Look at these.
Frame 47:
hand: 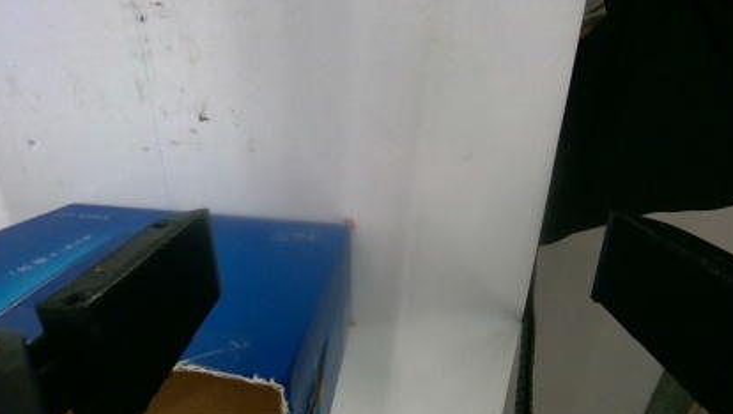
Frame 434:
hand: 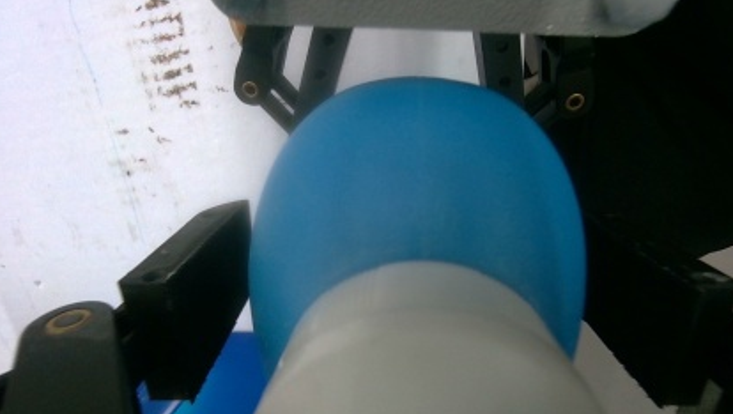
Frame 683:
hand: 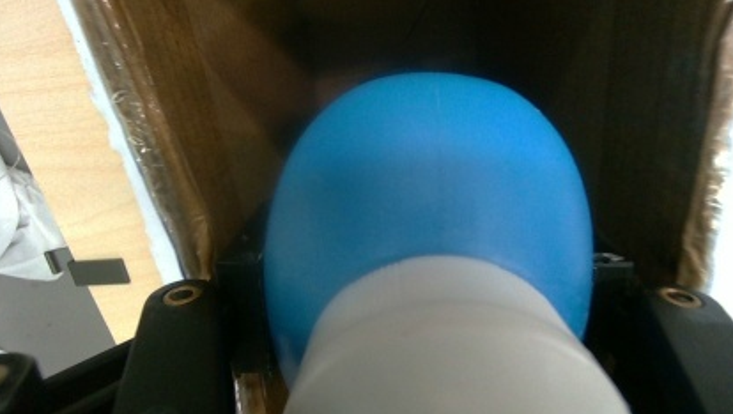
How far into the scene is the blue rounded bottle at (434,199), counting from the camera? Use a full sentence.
From where the picture was taken, the blue rounded bottle at (434,199) is about 67 millimeters away.
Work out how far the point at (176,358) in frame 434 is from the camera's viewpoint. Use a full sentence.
Measured from the camera, the point at (176,358) in frame 434 is 73 millimeters away.
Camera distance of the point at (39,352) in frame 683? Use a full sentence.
The image puts the point at (39,352) in frame 683 at a depth of 1163 millimeters.
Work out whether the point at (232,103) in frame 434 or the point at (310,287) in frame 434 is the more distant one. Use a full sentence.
Comparing the point at (310,287) in frame 434 and the point at (232,103) in frame 434, the more distant object is the point at (232,103) in frame 434.
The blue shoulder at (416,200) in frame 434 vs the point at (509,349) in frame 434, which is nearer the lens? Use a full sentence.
Of the two, the blue shoulder at (416,200) in frame 434 and the point at (509,349) in frame 434, the one nearest the camera is the point at (509,349) in frame 434.
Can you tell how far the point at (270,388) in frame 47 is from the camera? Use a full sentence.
The point at (270,388) in frame 47 has a depth from the camera of 159 millimeters.
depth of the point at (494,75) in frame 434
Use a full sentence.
Relative to the camera, the point at (494,75) in frame 434 sits at a depth of 109 millimeters.
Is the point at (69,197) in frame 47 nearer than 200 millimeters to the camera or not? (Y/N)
N
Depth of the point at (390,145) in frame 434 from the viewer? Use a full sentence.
The camera depth at the point at (390,145) in frame 434 is 72 millimeters.
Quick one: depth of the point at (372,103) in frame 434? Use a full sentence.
The point at (372,103) in frame 434 has a depth from the camera of 76 millimeters.
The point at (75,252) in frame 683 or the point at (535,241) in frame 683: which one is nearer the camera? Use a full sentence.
Of the point at (75,252) in frame 683 and the point at (535,241) in frame 683, nearest the camera position is the point at (535,241) in frame 683.
